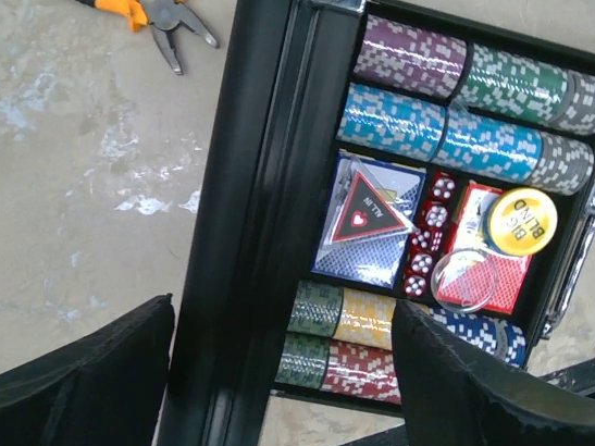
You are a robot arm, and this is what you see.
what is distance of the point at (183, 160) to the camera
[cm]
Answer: The distance from the camera to the point at (183, 160) is 35.4 centimeters.
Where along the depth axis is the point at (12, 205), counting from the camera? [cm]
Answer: The depth at the point at (12, 205) is 35.8 centimeters.
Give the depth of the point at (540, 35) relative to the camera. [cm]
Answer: From where the picture was taken, the point at (540, 35) is about 34.1 centimeters away.
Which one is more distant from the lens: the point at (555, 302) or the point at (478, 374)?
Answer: Checking the point at (555, 302) against the point at (478, 374), the farther from the camera turns out to be the point at (555, 302).
